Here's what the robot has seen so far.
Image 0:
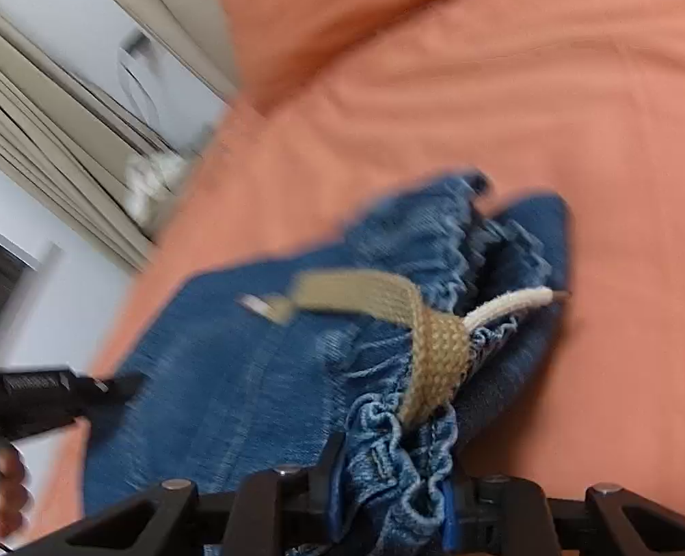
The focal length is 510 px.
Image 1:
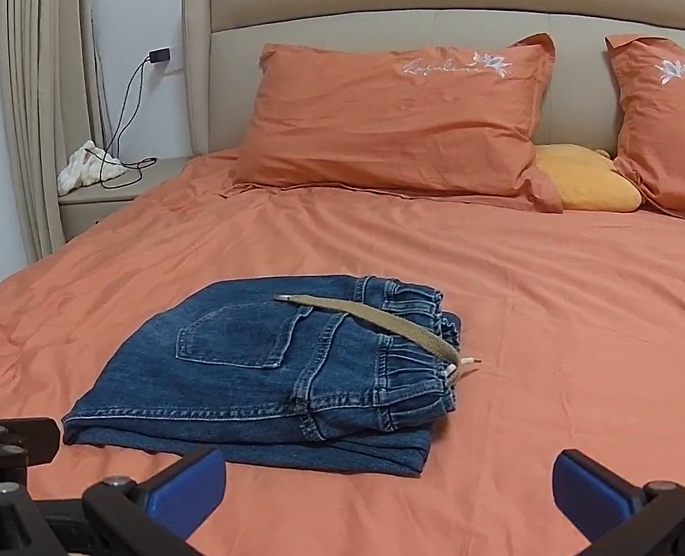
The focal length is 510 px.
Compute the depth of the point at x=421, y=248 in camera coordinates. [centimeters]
~72.6 centimetres.
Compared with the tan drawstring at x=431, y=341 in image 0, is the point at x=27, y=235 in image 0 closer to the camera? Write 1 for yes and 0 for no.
0
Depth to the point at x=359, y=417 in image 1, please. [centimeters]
~38.0 centimetres.
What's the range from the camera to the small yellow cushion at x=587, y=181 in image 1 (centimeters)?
~87.0 centimetres.
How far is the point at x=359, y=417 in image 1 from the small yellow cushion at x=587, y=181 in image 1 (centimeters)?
~72.6 centimetres.
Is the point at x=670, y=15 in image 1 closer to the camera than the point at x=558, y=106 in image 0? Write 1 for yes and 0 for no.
0
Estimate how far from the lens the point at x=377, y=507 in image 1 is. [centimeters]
~34.1 centimetres.
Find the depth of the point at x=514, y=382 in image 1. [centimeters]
~45.2 centimetres.
